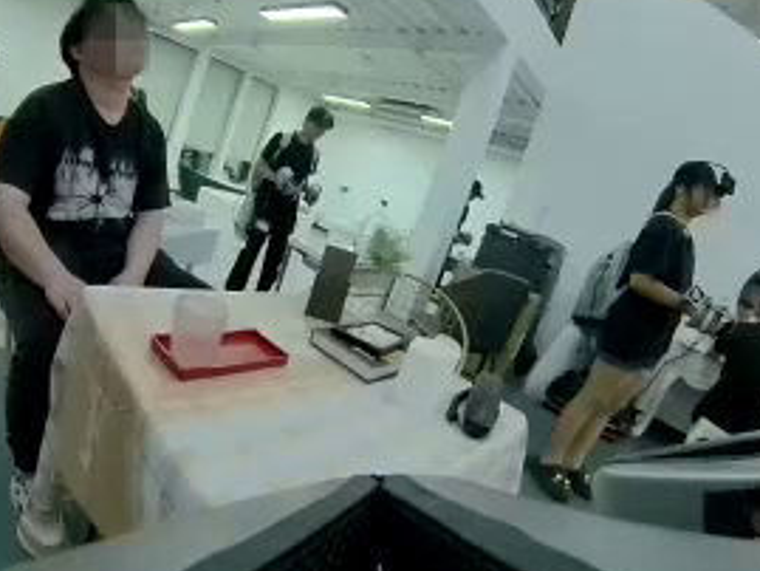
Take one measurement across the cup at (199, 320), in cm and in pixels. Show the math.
Real size ≈ 10.1 cm
Opposite edges: (199, 292), (199, 366)
Size in pixels = 366 − 292 = 74 px
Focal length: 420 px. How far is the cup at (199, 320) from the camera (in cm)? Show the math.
Distance = focal length × real size / size in pixels = 420 × 10.1 / 74 = 57.3 cm
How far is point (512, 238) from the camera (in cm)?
288.3
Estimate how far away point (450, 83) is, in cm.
457.5
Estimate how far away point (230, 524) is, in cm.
7.8
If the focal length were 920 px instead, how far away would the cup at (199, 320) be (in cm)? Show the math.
Distance = focal length × real size / size in pixels = 920 × 10.1 / 74 = 125.6 cm
